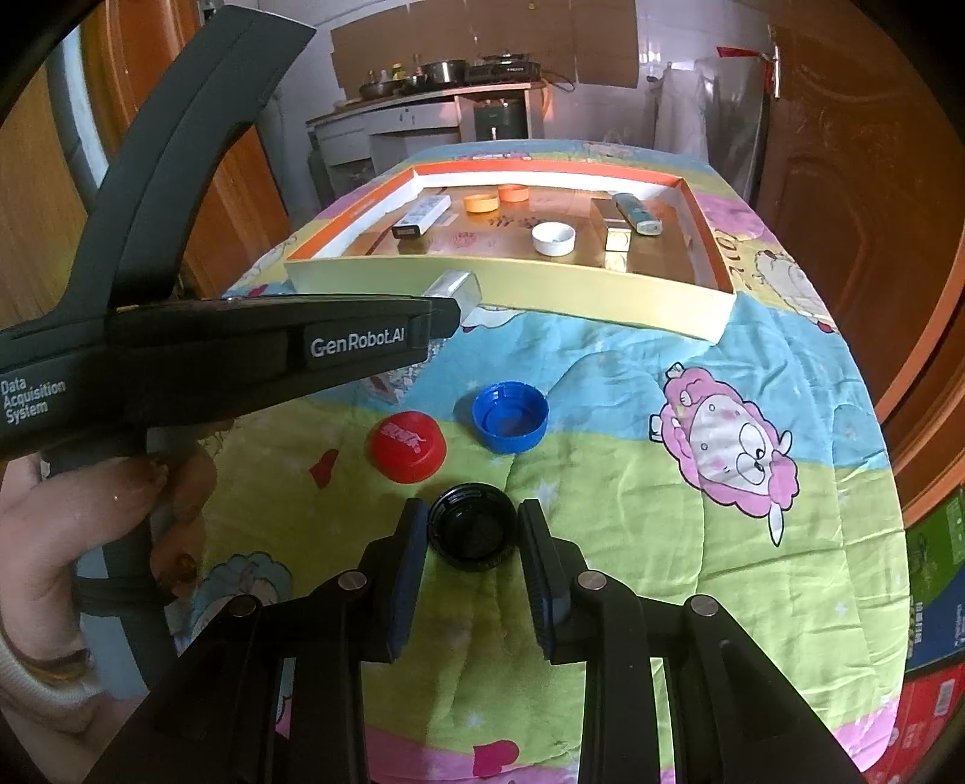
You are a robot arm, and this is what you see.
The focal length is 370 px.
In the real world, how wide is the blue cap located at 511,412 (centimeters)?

About 3 cm

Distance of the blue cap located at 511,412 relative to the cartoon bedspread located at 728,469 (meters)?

About 0.10 m

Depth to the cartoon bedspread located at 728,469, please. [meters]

About 0.13 m

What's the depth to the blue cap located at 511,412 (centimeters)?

About 16 cm

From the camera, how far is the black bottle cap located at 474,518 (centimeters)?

About 12 cm

